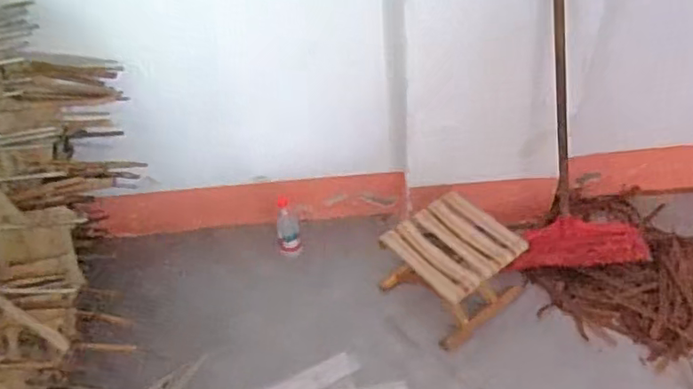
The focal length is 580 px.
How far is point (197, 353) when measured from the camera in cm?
157.5

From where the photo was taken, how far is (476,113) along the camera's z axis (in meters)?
1.439

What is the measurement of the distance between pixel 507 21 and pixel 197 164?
0.884 m

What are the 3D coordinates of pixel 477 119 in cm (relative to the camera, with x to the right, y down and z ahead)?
(32.4, -18.5, 144.8)

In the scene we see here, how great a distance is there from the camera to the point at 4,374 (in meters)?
1.071

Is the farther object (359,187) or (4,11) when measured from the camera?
(359,187)

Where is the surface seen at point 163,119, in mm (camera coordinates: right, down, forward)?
(-477, -195, 1512)

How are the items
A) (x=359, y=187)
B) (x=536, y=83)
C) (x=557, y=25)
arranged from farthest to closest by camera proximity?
(x=359, y=187) → (x=536, y=83) → (x=557, y=25)

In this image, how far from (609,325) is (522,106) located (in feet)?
1.957

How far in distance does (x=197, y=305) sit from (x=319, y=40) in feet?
2.697

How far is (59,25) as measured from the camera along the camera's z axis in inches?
51.21

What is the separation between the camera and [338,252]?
5.637ft

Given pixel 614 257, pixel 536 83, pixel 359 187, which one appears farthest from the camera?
pixel 359 187

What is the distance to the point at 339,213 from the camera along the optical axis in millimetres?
1738

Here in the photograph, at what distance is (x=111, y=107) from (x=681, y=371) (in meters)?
1.508

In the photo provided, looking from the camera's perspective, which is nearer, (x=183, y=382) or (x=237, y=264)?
(x=183, y=382)

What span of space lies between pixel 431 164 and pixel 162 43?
0.742 meters

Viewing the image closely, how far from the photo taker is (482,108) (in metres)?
1.433

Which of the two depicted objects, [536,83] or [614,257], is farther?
[614,257]

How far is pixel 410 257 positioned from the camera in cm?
143.3

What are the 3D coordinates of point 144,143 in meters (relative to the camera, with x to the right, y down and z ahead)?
(-0.522, -0.132, 1.502)

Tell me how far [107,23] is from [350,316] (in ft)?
3.193

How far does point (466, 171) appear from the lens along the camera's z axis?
152.9 centimetres
